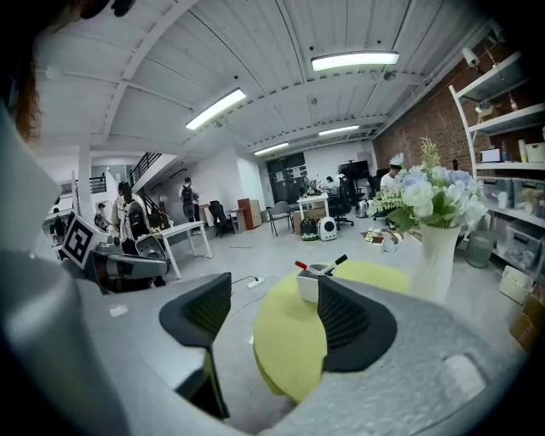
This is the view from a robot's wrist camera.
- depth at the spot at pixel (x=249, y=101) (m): 2.02
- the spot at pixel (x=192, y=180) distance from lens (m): 4.45
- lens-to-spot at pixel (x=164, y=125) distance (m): 1.84
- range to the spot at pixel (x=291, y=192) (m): 5.04
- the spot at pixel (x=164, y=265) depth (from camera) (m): 0.18
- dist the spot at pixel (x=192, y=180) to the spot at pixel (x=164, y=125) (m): 2.81
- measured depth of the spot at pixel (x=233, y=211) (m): 3.72
